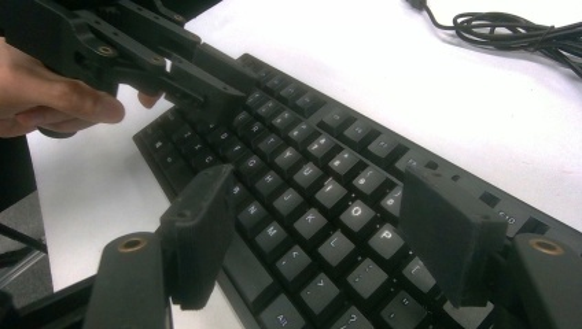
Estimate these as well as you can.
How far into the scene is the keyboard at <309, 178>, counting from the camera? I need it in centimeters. about 16.5cm
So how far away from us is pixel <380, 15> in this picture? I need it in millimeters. about 286mm
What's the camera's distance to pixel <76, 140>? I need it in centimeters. about 29.8cm
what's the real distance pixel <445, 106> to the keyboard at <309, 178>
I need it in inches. about 4.3in
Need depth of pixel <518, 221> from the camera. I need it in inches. about 4.8in
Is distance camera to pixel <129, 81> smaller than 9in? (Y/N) Y
